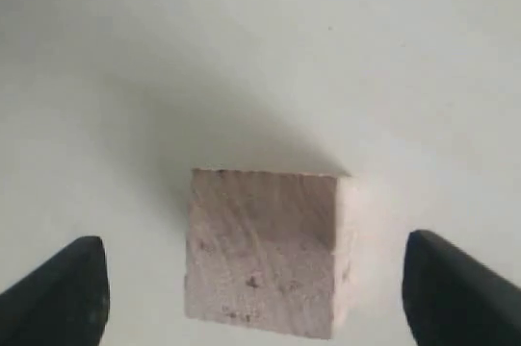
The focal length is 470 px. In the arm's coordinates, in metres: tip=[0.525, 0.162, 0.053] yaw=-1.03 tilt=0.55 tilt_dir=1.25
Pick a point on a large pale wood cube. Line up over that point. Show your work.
Large pale wood cube: pixel (272, 235)
Spot straight below the gripper: (287, 250)
Error right in the image ≈ -0.005 m
Error up in the image ≈ 0.004 m
Image right, in the arm's axes = (cos(yaw), sin(yaw)) = (cos(-1.03), sin(-1.03)) = (0.515, -0.857)
Image up, in the arm's axes = (-sin(yaw), cos(yaw)) = (0.857, 0.515)
Move = error right * image right + error up * image up = -0.005 * (0.515, -0.857) + 0.004 * (0.857, 0.515) = (0.001, 0.006) m
Goal = tip + move = (0.525, 0.162) + (0.001, 0.006) = (0.526, 0.168) m
Distance to move = sqrt(0.001^2 + 0.006^2) = 0.006 m
Lined up before moving (within 0.02 m)? 0.006 < 0.02, so yes
